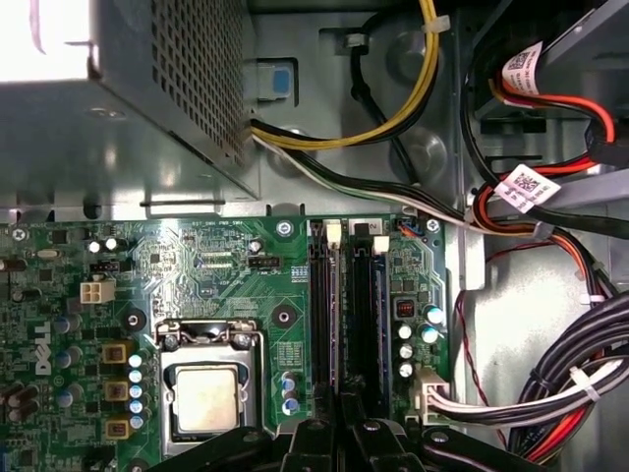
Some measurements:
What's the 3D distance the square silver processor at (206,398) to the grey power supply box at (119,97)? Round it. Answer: About 0.16m.
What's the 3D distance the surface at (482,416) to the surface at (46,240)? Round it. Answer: About 0.22m.
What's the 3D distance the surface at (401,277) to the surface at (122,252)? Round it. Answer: About 0.14m.
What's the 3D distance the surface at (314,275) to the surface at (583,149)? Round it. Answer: About 0.15m.
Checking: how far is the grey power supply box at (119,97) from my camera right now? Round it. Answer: About 0.06m.
